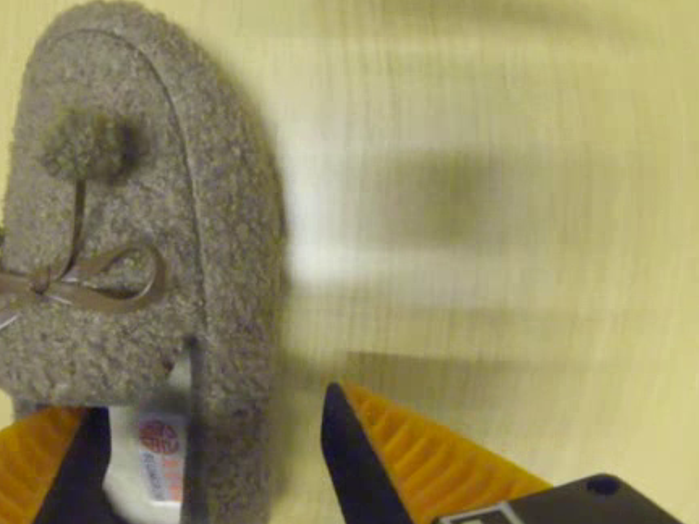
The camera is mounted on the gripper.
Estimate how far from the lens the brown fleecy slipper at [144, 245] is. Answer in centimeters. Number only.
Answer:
13.0
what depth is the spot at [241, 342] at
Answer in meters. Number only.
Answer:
0.143
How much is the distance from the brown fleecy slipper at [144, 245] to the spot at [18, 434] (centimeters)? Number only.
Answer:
6.6
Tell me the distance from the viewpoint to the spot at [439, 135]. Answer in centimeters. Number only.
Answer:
18.5
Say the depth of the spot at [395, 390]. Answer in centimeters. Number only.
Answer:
19.4
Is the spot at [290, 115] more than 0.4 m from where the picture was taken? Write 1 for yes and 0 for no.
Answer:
0
